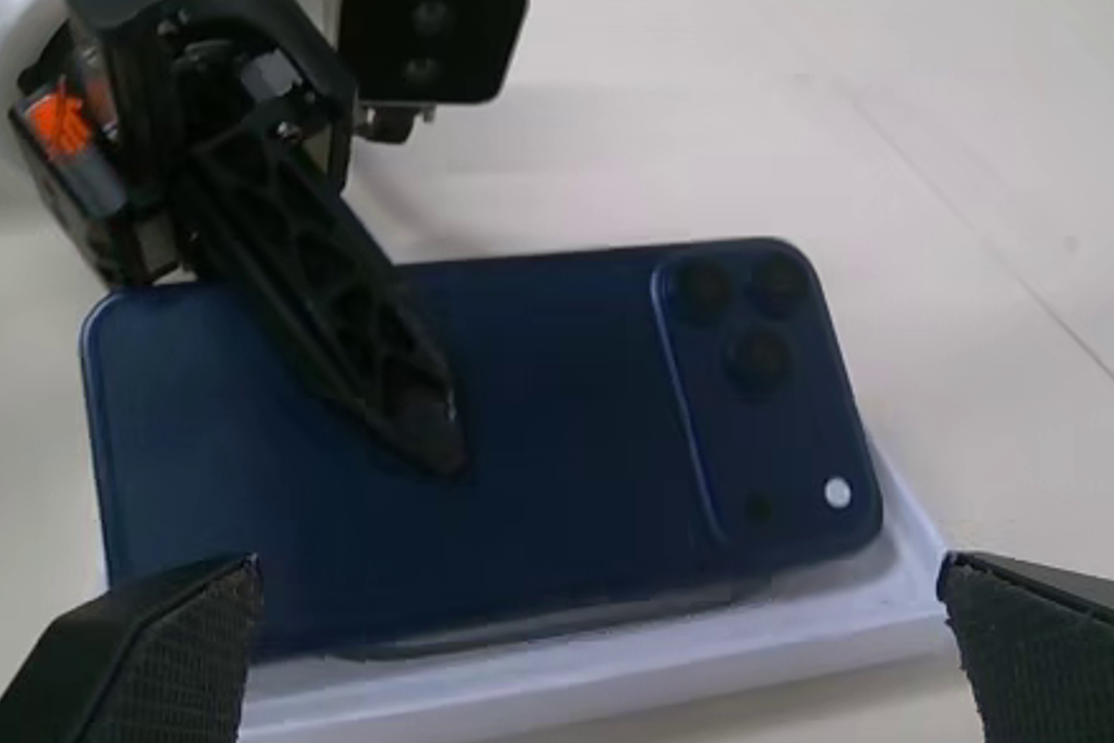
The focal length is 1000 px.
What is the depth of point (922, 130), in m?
0.383
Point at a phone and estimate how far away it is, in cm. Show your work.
Location: (666, 437)
Endpoints: (97, 485), (859, 423)
Apparent size = sqrt((859 - 97)**2 + (485 - 423)**2) = 765 px
Physical size ~ 16.2 cm
Depth = focal length * physical size / apparent size = 1000 * 16.2 / 765 = 21.2 cm
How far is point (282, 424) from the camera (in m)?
0.193
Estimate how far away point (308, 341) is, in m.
0.188
